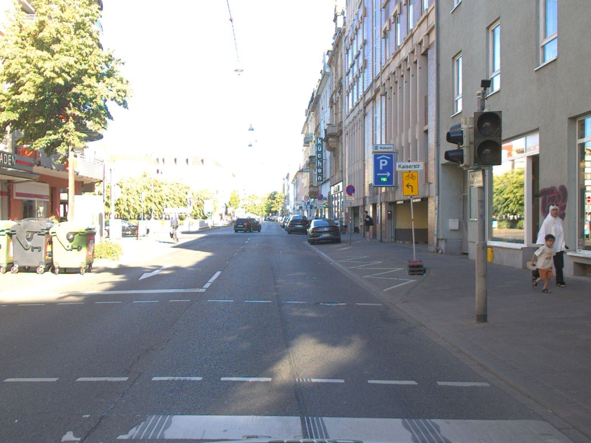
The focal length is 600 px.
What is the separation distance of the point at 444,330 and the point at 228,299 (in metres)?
4.34

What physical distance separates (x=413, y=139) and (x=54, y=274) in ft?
54.4

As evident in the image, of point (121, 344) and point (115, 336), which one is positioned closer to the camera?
point (121, 344)

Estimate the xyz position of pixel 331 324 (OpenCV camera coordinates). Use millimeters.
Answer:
(535, 1450, 8833)

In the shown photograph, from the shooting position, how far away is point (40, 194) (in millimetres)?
31666

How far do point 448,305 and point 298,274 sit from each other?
663cm

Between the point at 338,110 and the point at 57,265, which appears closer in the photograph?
the point at 57,265

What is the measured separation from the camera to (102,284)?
1466cm

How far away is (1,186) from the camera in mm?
27562

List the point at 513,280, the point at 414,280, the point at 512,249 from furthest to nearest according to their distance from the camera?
the point at 512,249
the point at 414,280
the point at 513,280

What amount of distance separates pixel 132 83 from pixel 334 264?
10536mm

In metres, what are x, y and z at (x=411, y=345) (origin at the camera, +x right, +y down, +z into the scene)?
(1.46, 1.48, 7.53)

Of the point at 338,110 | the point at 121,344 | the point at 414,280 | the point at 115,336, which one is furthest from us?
the point at 338,110

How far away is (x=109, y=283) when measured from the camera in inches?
574

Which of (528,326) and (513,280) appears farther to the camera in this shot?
(513,280)

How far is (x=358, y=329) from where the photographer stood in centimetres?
848

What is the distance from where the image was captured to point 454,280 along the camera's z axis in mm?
13489

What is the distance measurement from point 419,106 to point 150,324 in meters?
19.6

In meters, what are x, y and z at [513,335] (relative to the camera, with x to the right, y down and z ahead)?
(2.83, 1.40, 7.77)

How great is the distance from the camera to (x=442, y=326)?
8.80 metres

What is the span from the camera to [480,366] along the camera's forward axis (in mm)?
6561

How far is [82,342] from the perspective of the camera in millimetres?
7543

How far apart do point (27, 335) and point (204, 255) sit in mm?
16179
